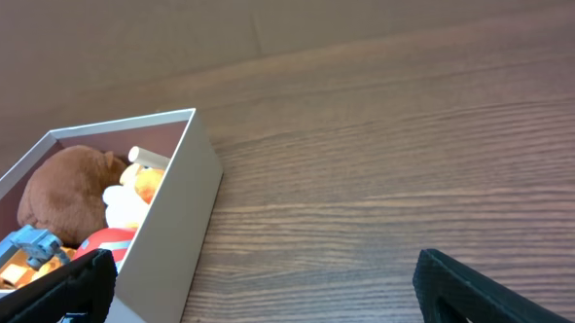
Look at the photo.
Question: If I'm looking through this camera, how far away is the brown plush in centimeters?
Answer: 29.9 cm

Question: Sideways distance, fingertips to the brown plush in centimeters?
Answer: 19.1 cm left

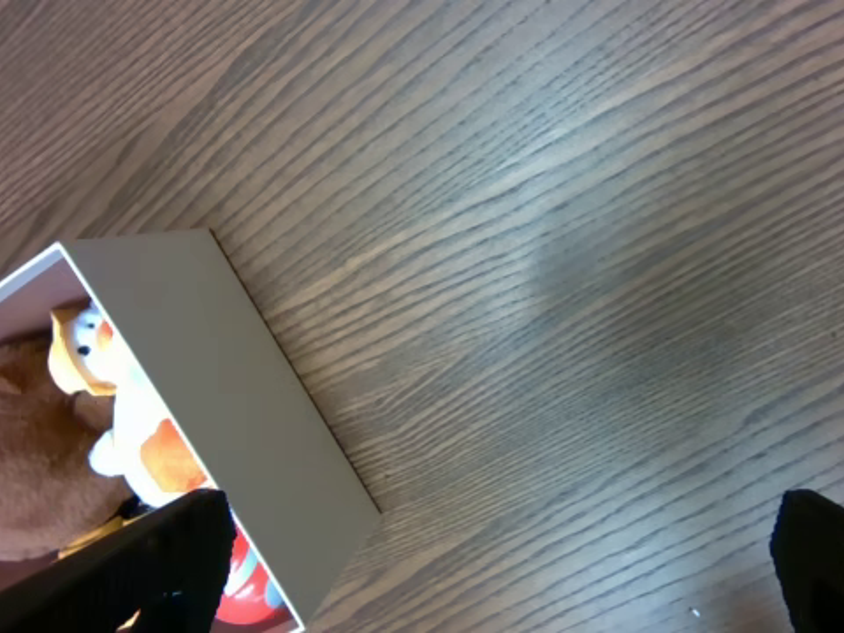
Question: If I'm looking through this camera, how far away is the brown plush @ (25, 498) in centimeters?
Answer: 28.2 cm

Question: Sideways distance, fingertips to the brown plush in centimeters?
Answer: 23.5 cm left

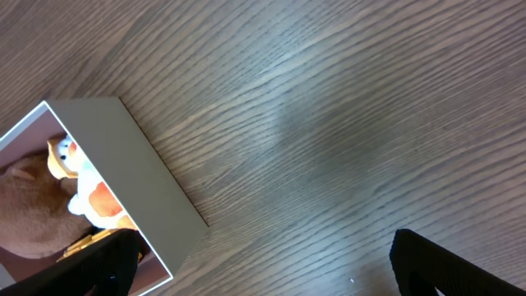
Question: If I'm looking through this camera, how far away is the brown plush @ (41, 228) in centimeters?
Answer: 28.4 cm

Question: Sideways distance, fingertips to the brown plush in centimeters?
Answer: 23.6 cm left

